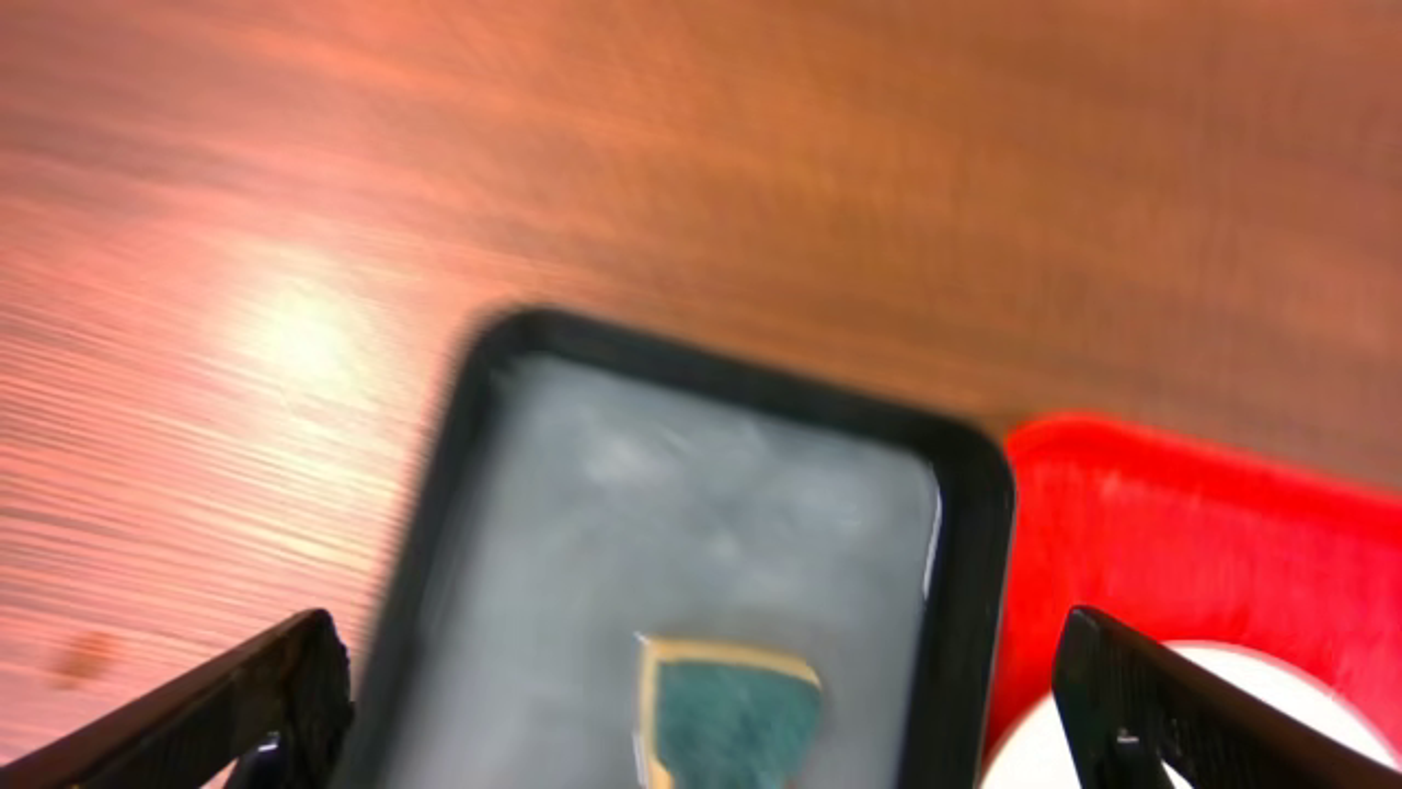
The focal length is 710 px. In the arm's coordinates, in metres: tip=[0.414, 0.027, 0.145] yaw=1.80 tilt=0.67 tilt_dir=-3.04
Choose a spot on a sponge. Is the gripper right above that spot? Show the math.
Sponge: pixel (730, 713)
Going straight down, the gripper lands at: (649, 584)
Gap right in the picture ≈ 0.030 m
Gap up in the picture ≈ -0.043 m
Picture right, in the arm's axes = (cos(yaw), sin(yaw)) = (cos(1.80), sin(1.80)) = (-0.227, 0.974)
Picture up, in the arm's axes = (-sin(yaw), cos(yaw)) = (-0.974, -0.227)
Move = gap right × picture right + gap up × picture up = 0.030 × (-0.227, 0.974) + (-0.043) × (-0.974, -0.227) = (0.035, 0.039) m
Target = tip + move = (0.414, 0.027) + (0.035, 0.039) = (0.449, 0.066) m
Distance to move = √(0.035² + 0.039²) = 0.052 m
Lined up (within 0.02 m)? 0.052 ≥ 0.02, so no
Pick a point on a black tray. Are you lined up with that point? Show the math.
Black tray: pixel (962, 573)
Going straight down, the gripper lands at: (649, 584)
Gap right in the picture ≈ 0.109 m
Gap up in the picture ≈ 0.005 m
Picture right, in the arm's axes = (cos(yaw), sin(yaw)) = (cos(1.80), sin(1.80)) = (-0.227, 0.974)
Picture up, in the arm's axes = (-sin(yaw), cos(yaw)) = (-0.974, -0.227)
Move = gap right × picture right + gap up × picture up = 0.109 × (-0.227, 0.974) + 0.005 × (-0.974, -0.227) = (-0.030, 0.105) m
Target = tip + move = (0.414, 0.027) + (-0.030, 0.105) = (0.384, 0.132) m
Distance to move = √((-0.030)² + 0.105²) = 0.109 m
Lined up (within 0.02 m)? 0.109 ≥ 0.02, so no
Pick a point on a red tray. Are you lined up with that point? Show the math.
Red tray: pixel (1227, 527)
Going straight down, the gripper lands at: (649, 584)
Gap right in the picture ≈ 0.230 m
Gap up in the picture ≈ 0.023 m
Picture right, in the arm's axes = (cos(yaw), sin(yaw)) = (cos(1.80), sin(1.80)) = (-0.227, 0.974)
Picture up, in the arm's axes = (-sin(yaw), cos(yaw)) = (-0.974, -0.227)
Move = gap right × picture right + gap up × picture up = 0.230 × (-0.227, 0.974) + 0.023 × (-0.974, -0.227) = (-0.075, 0.219) m
Target = tip + move = (0.414, 0.027) + (-0.075, 0.219) = (0.339, 0.246) m
Distance to move = √((-0.075)² + 0.219²) = 0.231 m
Lined up (within 0.02 m)? 0.231 ≥ 0.02, so no
